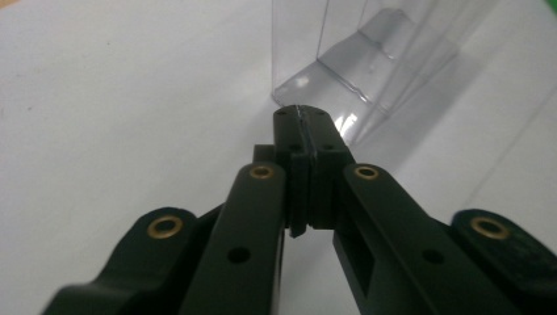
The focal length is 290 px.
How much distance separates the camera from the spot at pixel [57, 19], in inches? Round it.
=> 8 inches
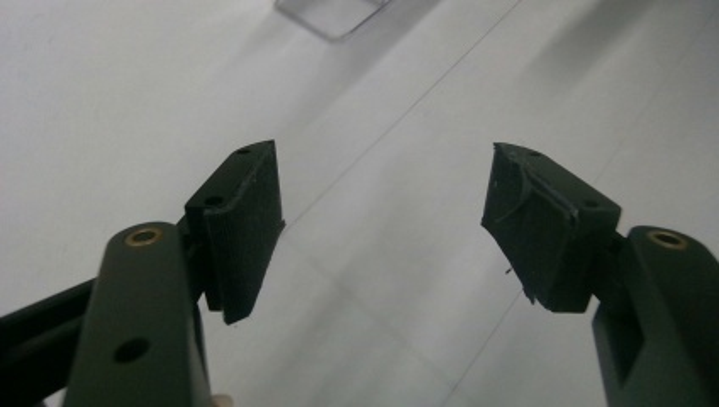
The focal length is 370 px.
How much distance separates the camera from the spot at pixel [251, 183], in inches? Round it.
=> 4 inches
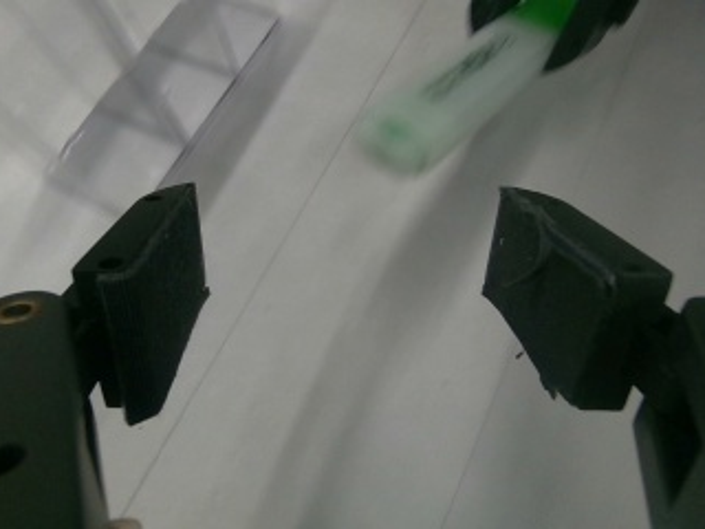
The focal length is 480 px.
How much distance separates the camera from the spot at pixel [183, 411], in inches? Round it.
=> 7 inches
